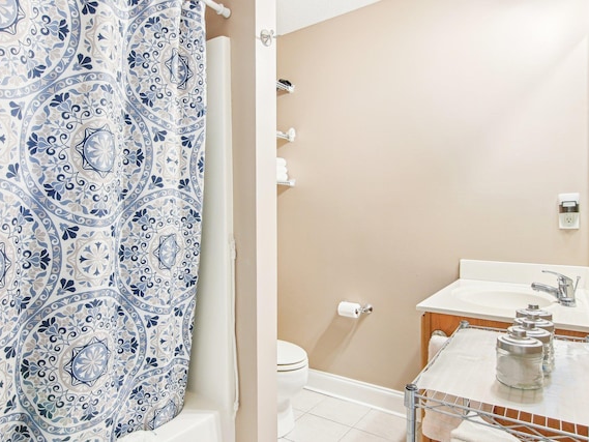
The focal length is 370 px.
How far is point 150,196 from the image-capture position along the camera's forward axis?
44.8 inches

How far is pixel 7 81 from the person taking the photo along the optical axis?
0.82 meters

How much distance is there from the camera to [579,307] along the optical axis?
1.58 metres

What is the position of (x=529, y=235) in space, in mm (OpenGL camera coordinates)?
(1233, -76, -2005)

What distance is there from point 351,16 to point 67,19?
6.83 feet

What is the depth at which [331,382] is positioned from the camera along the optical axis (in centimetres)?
262

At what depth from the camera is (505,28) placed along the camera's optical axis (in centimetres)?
206

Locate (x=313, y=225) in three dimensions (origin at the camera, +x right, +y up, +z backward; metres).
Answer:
(0.13, -0.03, -2.75)

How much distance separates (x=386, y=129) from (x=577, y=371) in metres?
1.73

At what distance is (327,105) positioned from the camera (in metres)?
2.67

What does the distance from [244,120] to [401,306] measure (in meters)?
1.63

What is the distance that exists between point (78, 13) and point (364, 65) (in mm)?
1934

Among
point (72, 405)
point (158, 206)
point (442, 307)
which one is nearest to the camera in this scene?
point (72, 405)

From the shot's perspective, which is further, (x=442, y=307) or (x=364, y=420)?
(x=364, y=420)

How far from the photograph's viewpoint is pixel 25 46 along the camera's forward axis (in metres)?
0.86

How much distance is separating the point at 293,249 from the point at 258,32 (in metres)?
1.80

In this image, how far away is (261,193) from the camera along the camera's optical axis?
1.30 metres

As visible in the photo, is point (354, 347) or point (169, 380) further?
point (354, 347)

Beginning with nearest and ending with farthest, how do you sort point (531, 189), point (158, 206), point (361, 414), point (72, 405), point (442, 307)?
point (72, 405) → point (158, 206) → point (442, 307) → point (531, 189) → point (361, 414)

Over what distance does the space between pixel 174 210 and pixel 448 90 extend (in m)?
1.81

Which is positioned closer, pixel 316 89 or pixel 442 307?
pixel 442 307

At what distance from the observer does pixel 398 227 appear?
2393 millimetres

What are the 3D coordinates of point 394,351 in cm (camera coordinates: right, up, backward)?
(63, -82, -238)
